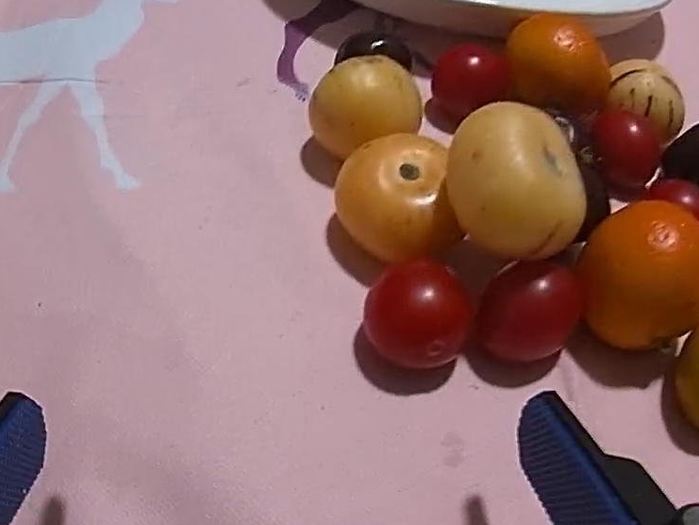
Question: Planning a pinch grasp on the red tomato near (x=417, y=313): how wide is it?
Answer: about 2.9cm

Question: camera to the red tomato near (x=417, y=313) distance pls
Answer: about 14.6cm

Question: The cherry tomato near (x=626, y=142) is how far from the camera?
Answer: about 18.6cm

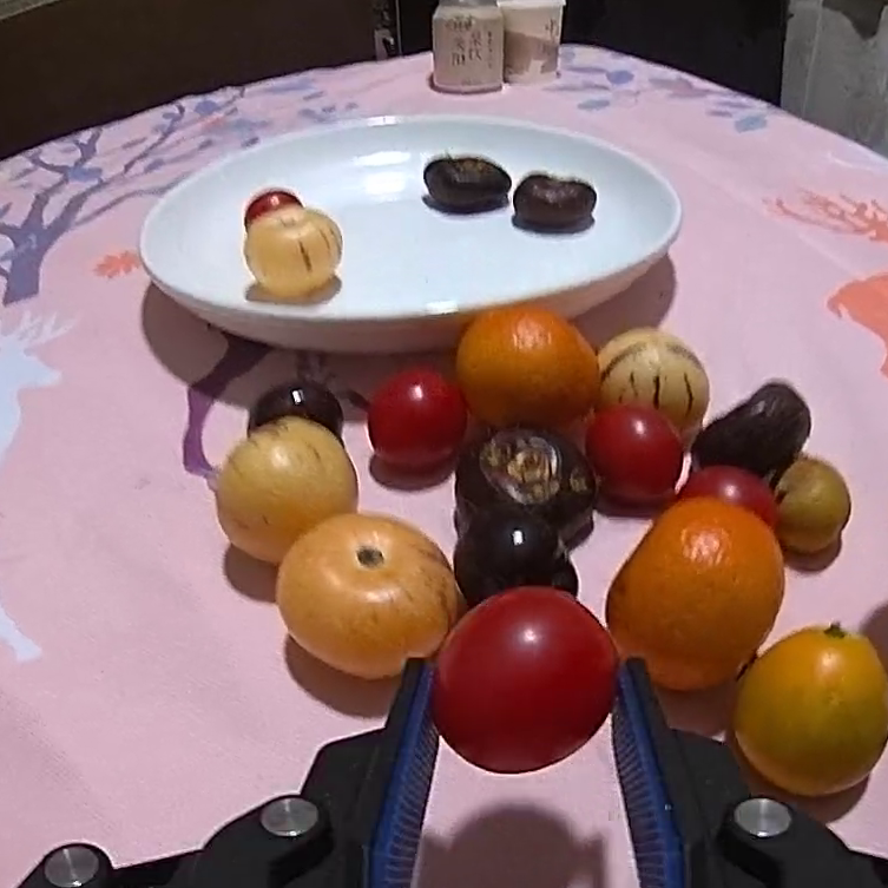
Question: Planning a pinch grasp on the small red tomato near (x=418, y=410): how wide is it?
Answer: about 3.1cm

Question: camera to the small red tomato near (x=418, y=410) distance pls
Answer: about 21.8cm

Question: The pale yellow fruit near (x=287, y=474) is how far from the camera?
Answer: about 18.2cm

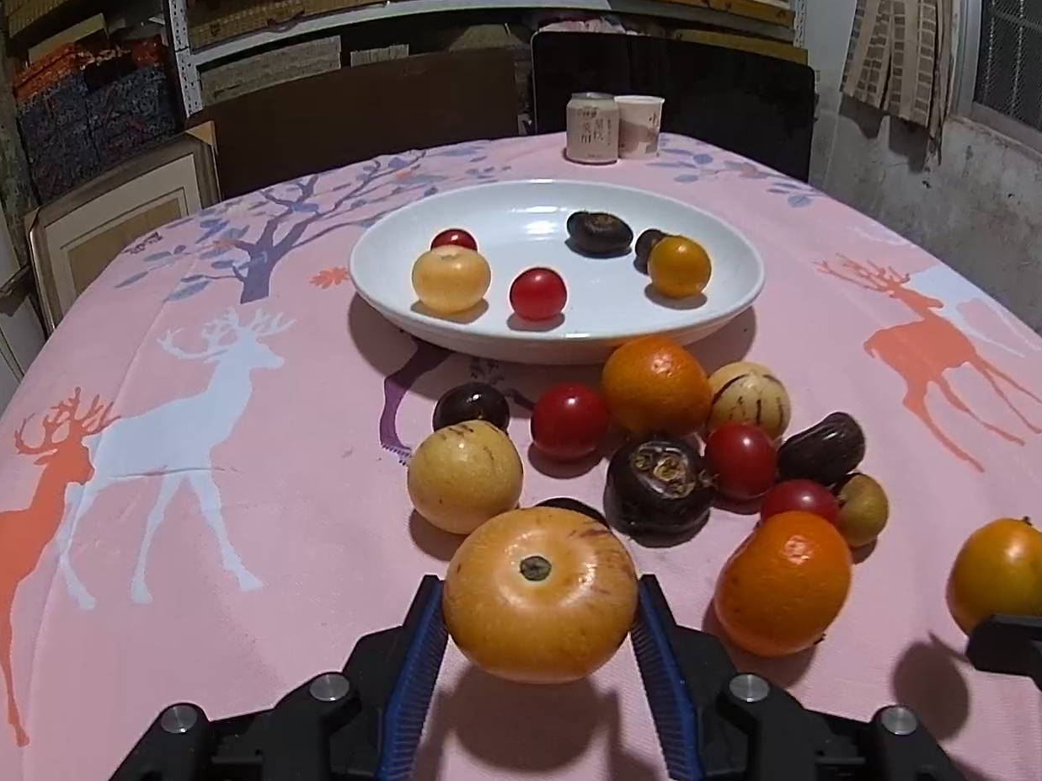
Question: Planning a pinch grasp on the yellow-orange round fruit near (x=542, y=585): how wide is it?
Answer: about 4.2cm

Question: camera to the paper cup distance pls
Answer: about 53.7cm

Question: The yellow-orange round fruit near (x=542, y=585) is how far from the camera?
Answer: about 10.6cm

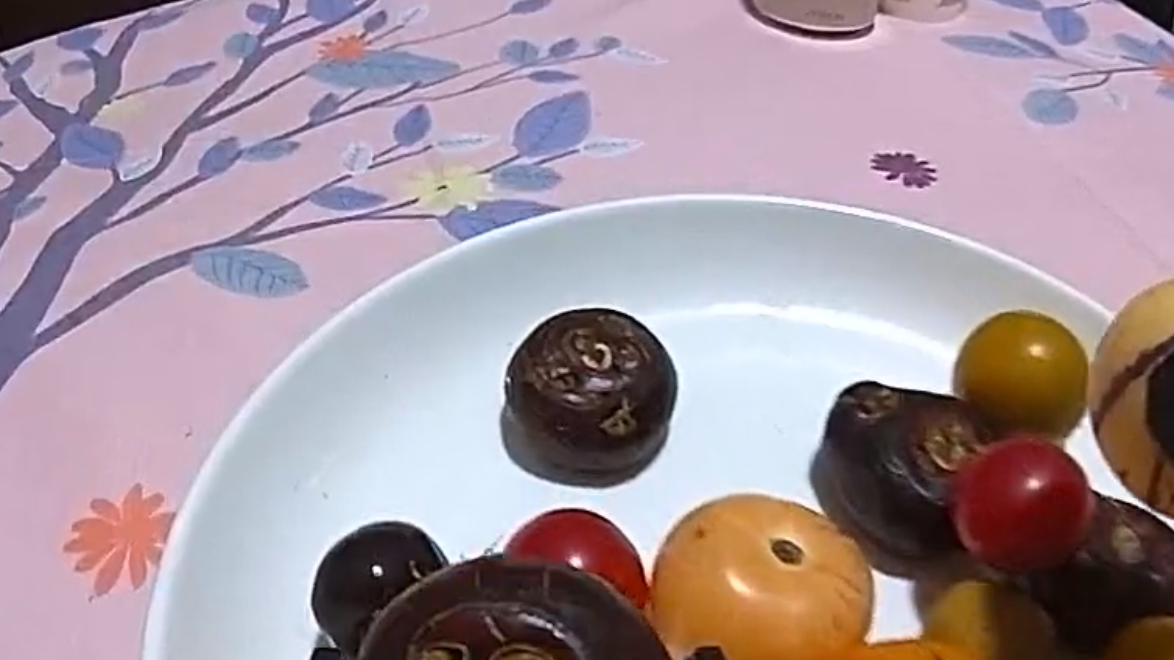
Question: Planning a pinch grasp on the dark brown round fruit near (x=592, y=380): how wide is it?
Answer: about 4.0cm

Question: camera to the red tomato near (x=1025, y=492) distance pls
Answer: about 17.0cm

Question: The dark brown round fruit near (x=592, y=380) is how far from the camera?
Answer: about 21.8cm

